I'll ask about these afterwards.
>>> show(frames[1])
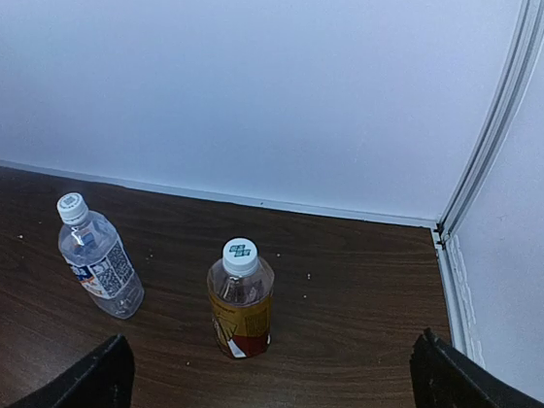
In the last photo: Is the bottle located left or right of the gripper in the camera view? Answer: left
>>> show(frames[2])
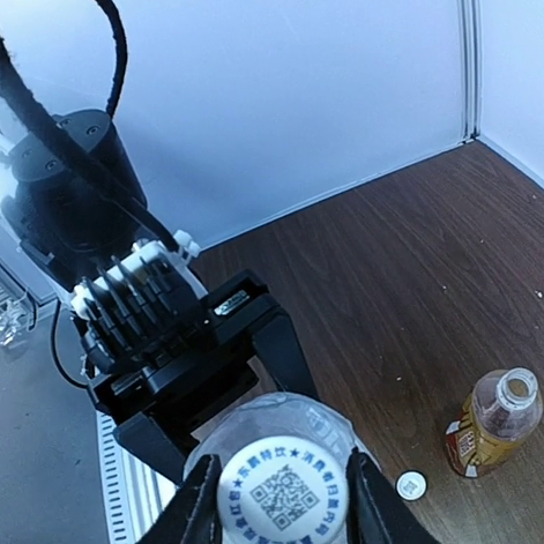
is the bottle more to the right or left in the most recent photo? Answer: right
